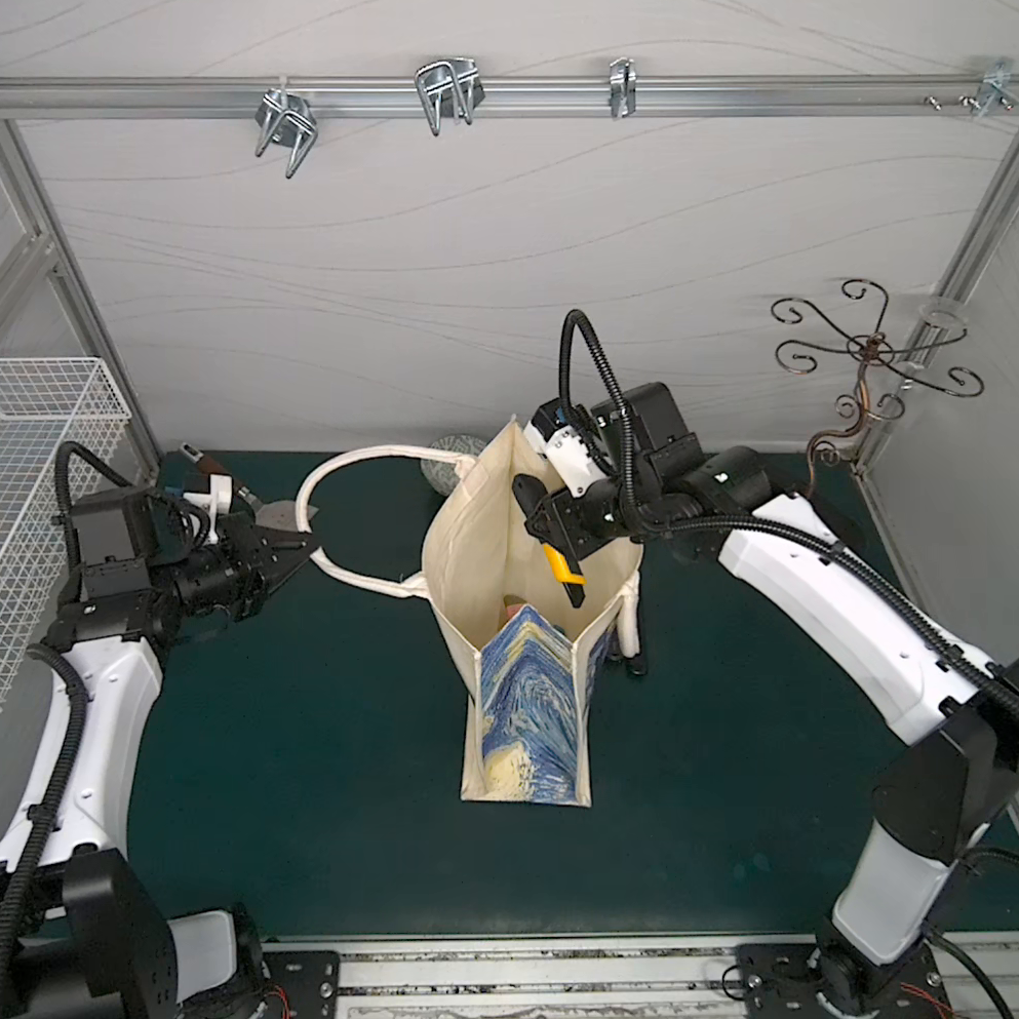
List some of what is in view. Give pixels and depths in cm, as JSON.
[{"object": "copper jewelry stand black base", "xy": [876, 347], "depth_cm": 91.2}]
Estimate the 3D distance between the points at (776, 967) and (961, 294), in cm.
88.0
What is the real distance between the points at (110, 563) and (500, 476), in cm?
41.4
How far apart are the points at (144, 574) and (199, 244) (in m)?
0.533
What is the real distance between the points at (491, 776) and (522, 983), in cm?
20.9
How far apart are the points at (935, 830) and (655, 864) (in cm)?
39.9
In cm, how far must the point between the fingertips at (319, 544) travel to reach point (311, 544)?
1.2
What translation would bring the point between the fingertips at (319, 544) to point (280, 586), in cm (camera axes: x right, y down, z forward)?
-2.9, 4.0, -4.1
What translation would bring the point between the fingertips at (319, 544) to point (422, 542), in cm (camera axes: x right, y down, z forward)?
10.6, -0.2, -0.5
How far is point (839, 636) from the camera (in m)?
0.508
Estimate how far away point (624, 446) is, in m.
0.609
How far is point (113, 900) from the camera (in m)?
0.400
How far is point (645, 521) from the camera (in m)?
0.603
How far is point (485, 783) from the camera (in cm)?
85.7
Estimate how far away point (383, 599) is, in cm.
73.1
